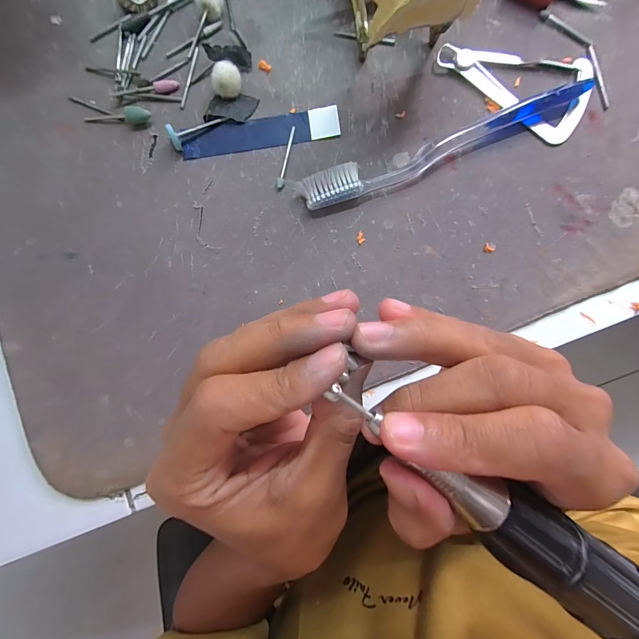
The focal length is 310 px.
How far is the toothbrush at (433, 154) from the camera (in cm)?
19.5
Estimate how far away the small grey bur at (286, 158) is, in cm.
20.1
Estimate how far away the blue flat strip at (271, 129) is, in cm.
20.4
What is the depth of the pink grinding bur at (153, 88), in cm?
20.8
